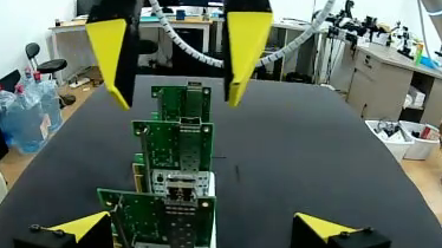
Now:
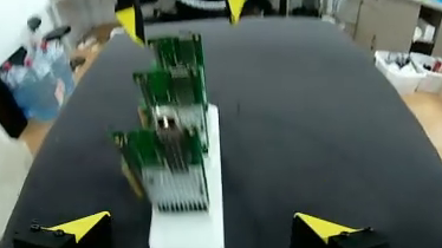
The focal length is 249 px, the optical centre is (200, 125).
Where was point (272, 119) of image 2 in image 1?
[273, 188]
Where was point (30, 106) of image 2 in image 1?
[13, 134]
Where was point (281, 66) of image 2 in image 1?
[282, 132]
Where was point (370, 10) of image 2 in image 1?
[363, 77]
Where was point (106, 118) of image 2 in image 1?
[91, 166]
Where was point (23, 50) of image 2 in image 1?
[17, 73]
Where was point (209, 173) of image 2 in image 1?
hidden
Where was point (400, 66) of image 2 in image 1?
[388, 134]
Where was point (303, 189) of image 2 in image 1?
out of view
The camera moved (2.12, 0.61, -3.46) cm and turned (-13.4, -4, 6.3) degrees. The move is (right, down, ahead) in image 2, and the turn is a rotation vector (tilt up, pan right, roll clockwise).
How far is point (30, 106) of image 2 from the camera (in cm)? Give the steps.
Match in image 1: (13, 134)
Lens distortion: too large to triangulate
Depth: about 159.9 cm
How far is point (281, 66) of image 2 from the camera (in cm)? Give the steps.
Match in image 1: (282, 132)
Lens distortion: too large to triangulate
Depth: about 47.7 cm
